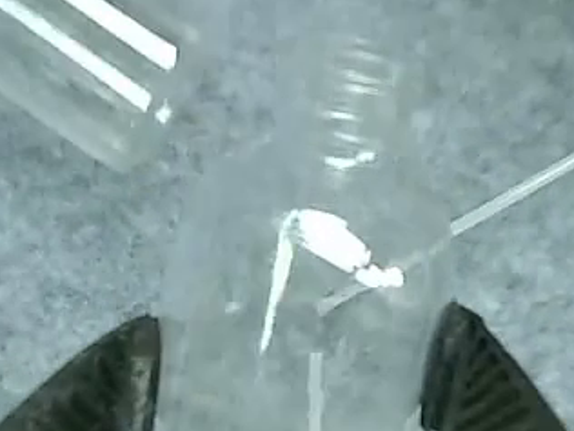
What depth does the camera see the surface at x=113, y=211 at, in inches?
roughly 8.1 in

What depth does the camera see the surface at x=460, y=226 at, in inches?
roughly 8.0 in

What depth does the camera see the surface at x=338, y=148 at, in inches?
roughly 7.7 in

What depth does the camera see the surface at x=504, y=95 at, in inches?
roughly 7.8 in

